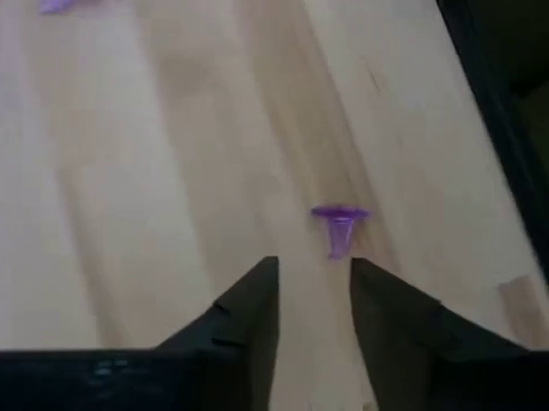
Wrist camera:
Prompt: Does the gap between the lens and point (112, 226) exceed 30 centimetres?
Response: Nope

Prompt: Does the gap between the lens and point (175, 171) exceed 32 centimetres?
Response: Nope

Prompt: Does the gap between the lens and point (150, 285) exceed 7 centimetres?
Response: Yep

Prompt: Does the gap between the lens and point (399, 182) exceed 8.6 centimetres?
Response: Yep

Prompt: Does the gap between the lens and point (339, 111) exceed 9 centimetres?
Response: Yep

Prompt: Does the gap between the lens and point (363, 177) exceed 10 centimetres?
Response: Yep

